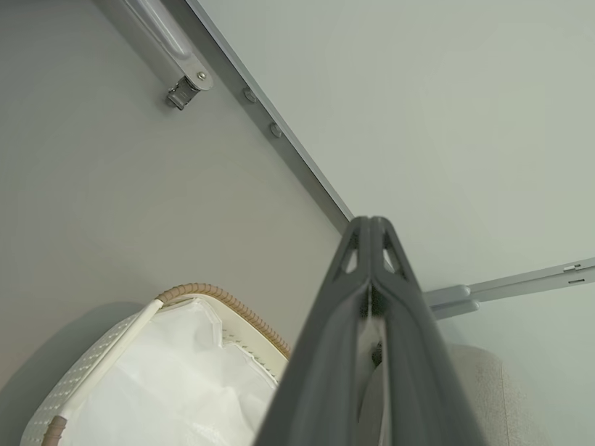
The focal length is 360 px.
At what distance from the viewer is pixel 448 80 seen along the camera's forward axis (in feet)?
1.830

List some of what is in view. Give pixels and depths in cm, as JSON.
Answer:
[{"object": "basket", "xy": [107, 361], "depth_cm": 31.4}]

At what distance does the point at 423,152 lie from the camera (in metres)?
0.659

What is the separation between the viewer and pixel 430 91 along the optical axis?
580mm

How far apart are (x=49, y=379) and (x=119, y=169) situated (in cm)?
27.3

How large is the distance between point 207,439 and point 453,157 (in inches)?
23.52

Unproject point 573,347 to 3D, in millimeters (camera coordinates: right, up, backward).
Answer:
(748, -344, -858)

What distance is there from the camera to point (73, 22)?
55.1cm

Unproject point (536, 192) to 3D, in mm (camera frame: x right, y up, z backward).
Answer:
(467, 59, -625)

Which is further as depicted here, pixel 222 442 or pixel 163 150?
pixel 163 150

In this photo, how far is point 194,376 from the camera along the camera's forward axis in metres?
0.489

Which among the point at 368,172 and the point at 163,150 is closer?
the point at 163,150

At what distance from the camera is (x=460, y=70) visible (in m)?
0.540

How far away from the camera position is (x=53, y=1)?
1.760 feet

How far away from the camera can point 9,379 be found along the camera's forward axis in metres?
0.401

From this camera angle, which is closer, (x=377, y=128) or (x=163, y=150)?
(x=163, y=150)

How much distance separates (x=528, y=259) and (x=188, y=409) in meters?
0.719

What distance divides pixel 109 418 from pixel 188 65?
49.3 centimetres
